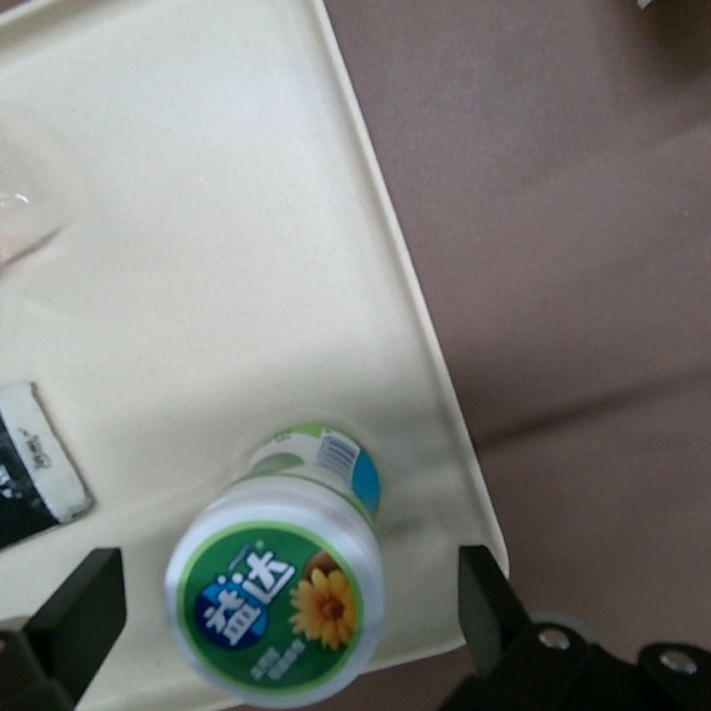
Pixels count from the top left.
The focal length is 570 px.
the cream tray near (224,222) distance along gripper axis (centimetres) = 6.6
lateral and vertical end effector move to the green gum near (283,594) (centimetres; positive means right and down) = -0.2, +0.2
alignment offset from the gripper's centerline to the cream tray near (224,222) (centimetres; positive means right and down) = -3.0, -9.4
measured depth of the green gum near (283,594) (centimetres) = 13.7
